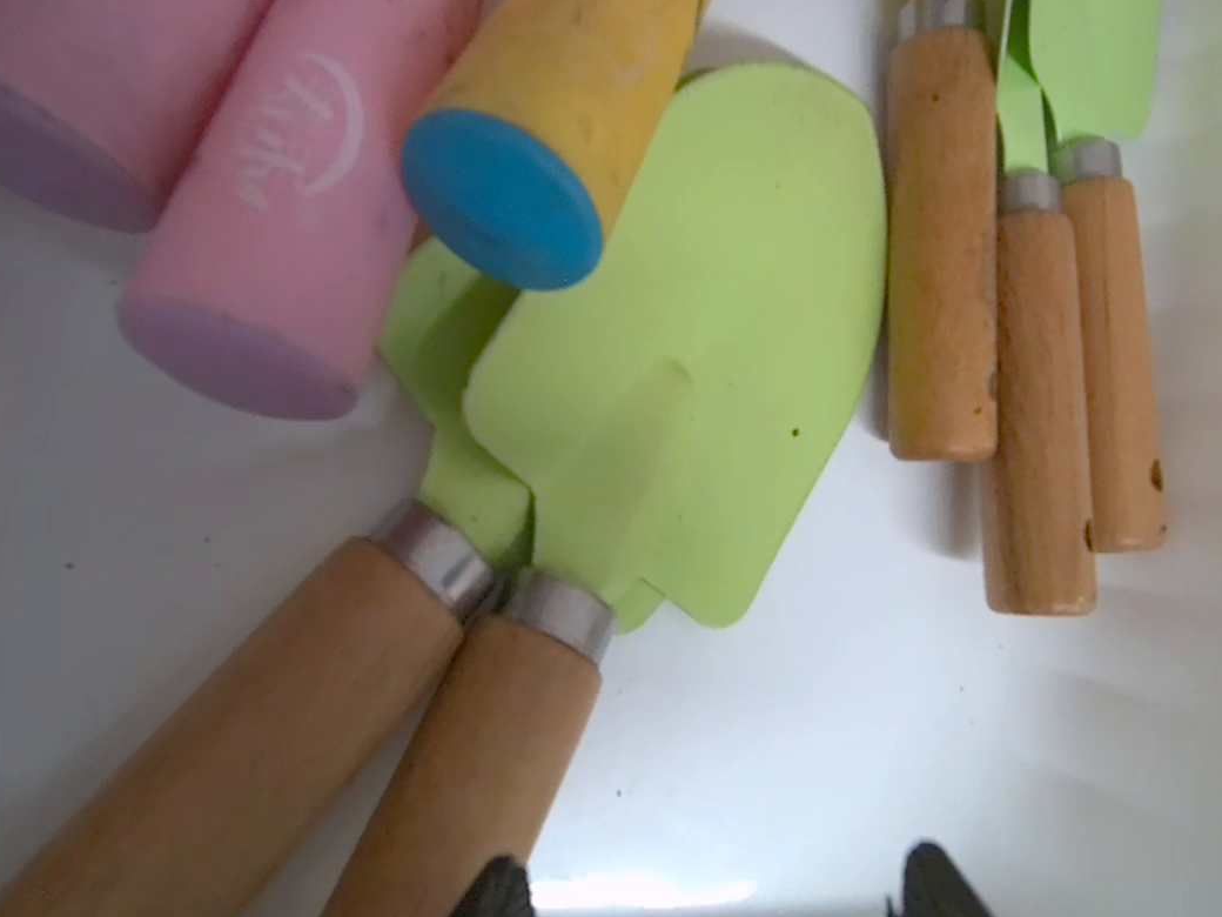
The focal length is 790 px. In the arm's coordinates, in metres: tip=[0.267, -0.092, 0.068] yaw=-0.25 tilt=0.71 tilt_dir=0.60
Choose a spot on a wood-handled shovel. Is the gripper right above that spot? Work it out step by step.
Wood-handled shovel: pixel (684, 327)
Where the gripper would land: (574, 750)
Offset right in the image ≈ 0.011 m
Offset up in the image ≈ 0.069 m
Image right, in the arm's axes = (cos(yaw), sin(yaw)) = (cos(-0.25), sin(-0.25)) = (0.969, -0.247)
Image up, in the arm's axes = (-sin(yaw), cos(yaw)) = (0.247, 0.969)
Move = offset right × image right + offset up × image up = 0.011 × (0.969, -0.247) + 0.069 × (0.247, 0.969) = (0.028, 0.064) m
New position = tip + move = (0.267, -0.092) + (0.028, 0.064) = (0.295, -0.028) m
Distance to move = √(0.028² + 0.064²) = 0.070 m
Lined up (within 0.02 m)? 0.070 ≥ 0.02, so no
